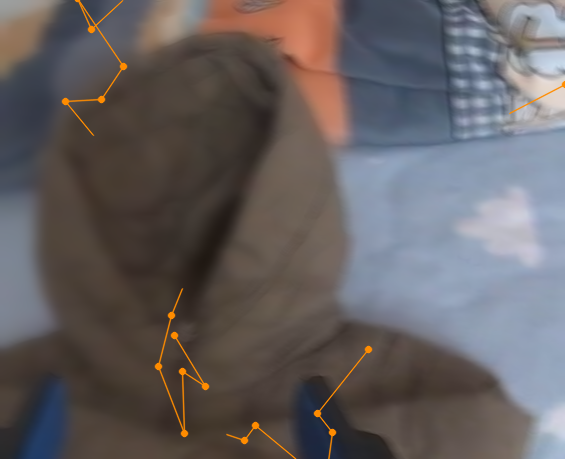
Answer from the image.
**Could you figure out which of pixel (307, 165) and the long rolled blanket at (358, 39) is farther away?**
the long rolled blanket at (358, 39)

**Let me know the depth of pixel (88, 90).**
~40.9cm

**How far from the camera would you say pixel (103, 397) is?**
~36.8cm

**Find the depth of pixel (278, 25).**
~52.9cm

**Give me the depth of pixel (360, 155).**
~57.0cm

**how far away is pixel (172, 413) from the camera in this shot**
~35.4cm

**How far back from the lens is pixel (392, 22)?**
~51.4cm

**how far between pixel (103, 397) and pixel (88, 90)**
~25.6cm

